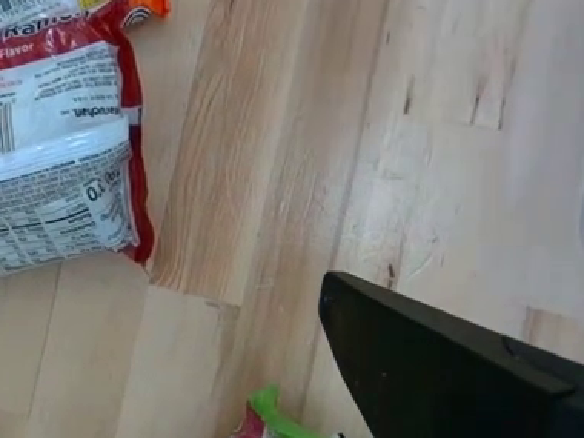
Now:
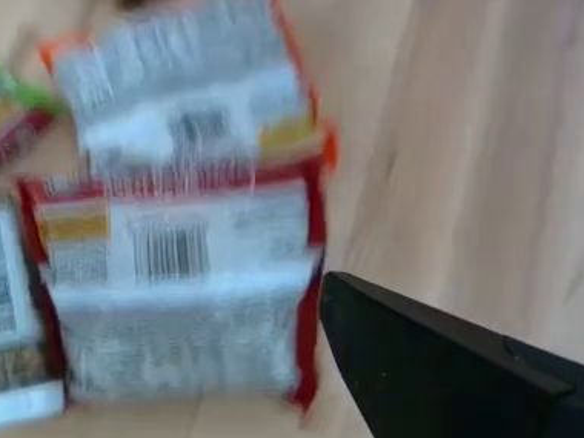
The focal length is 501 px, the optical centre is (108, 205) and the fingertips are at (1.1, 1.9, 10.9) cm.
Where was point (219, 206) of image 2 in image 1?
[21, 79]
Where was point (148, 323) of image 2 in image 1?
out of view
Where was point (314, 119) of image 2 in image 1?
out of view
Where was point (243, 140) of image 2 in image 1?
[59, 0]
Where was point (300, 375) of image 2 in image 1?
[138, 235]
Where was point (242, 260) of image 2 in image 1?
[48, 131]
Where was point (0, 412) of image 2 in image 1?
out of view
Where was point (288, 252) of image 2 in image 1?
[95, 116]
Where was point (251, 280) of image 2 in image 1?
[60, 150]
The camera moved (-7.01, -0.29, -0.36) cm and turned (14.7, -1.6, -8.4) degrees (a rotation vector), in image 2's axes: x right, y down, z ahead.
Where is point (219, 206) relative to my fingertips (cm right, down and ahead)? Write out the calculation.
In image 1: (21, 79)
Lens distortion: small
Corrected for the turn = (21, 79) rotated by (-14.7, 1.6, 8.4) degrees = (47, 200)
Shift in x = 47 - 219 = -172 px
Pixels from centre = 47 - 108 = -61 px
Depth = (focal length * move right - pixels from centre * move ahead) / shift = (501 * (-7.01) - (-61) * (-0.36)) / (-172) = (-3512.01 - 21.96) / (-172) = -3533.97 / (-172) = 20.5 cm
Right of the camera = (x - centre x) * depth / focal length = (219 - 108) * 20.5 / 501 = 4.5 cm
Down from the camera = (y - centre y) * depth / focal length = (206 - 205) * 20.5 / 501 = 0.0 cm
From the fingertips = (right, down, depth) - fingertips = (4.5, 0.0, 20.5) - (1.1, 1.9, 10.9) = (3.4, -1.9, 9.6) cm
Between the fingers? no
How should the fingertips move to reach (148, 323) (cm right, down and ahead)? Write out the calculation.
In image 1: out of view, so can't triangulate
Depth ~ 20.1 cm
Right of the camera = (x - centre x) * depth / focal length = (148 - 108) * 20.1 / 501 = 1.6 cm
Down from the camera = (y - centre y) * depth / focal length = (323 - 205) * 20.1 / 501 = 4.7 cm
From the fingertips = (right, down, depth) - fingertips = (1.6, 4.7, 20.1) - (1.1, 1.9, 10.9) = (0.5, 2.8, 9.2) cm
Between the fingers? no
